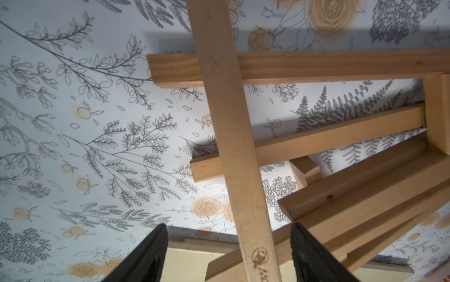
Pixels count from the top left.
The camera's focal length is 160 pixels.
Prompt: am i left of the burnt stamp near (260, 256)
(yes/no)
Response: Yes

